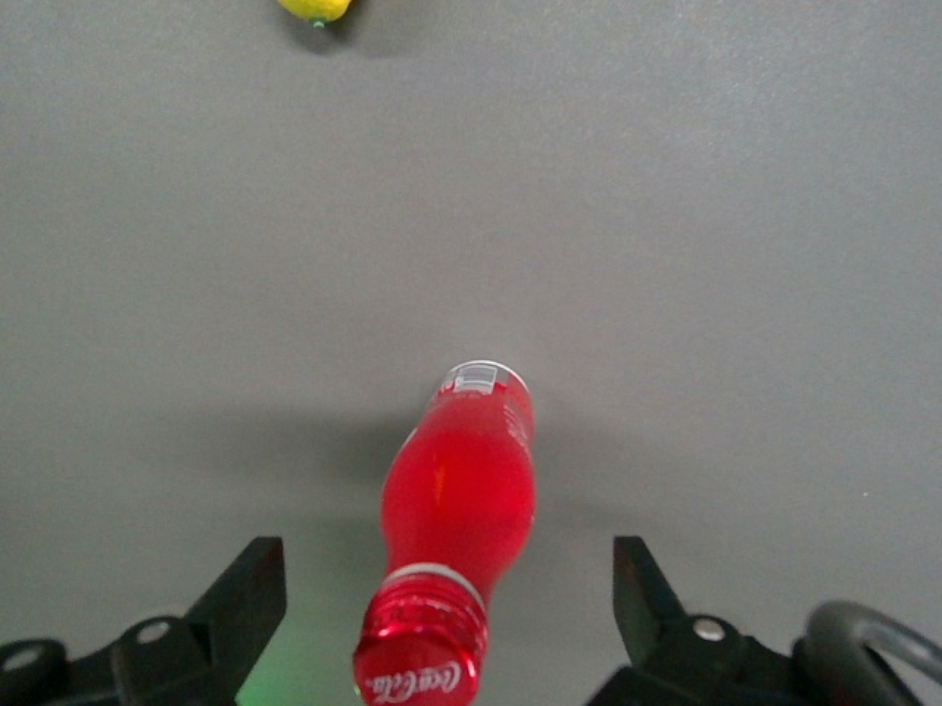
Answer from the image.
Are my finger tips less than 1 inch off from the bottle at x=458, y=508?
yes
